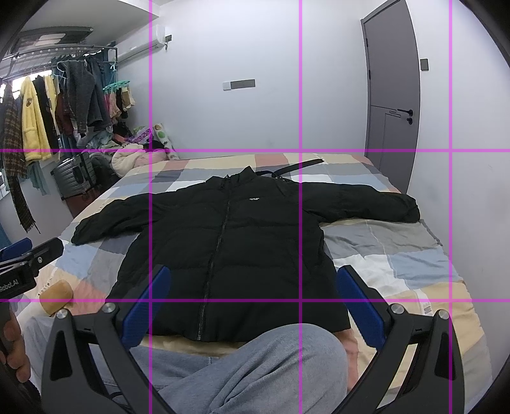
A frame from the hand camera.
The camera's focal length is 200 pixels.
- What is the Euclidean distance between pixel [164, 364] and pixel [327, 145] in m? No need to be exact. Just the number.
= 2.3
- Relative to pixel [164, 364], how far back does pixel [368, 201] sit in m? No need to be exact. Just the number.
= 0.3
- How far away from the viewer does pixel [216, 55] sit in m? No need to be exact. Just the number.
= 1.6
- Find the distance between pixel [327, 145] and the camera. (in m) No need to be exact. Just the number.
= 2.0
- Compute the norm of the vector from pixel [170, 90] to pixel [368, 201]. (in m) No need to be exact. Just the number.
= 2.3
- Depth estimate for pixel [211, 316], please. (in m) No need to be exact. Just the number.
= 0.3
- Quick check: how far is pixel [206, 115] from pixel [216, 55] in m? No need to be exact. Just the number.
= 0.7
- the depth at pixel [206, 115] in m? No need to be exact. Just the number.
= 2.0
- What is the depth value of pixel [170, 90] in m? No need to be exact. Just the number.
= 1.8
